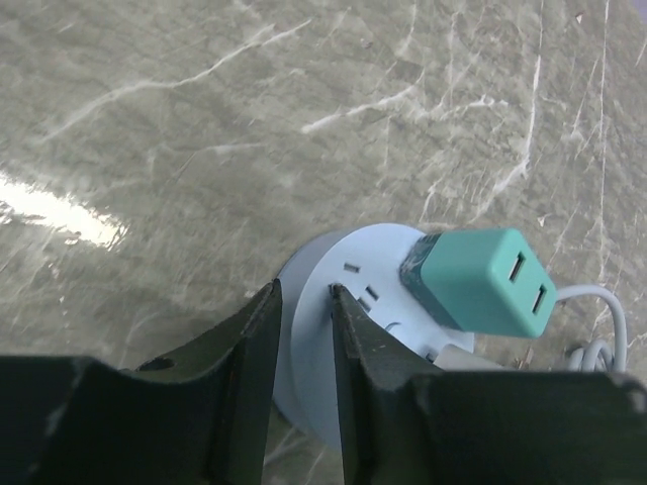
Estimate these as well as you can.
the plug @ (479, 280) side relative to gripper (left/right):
Right
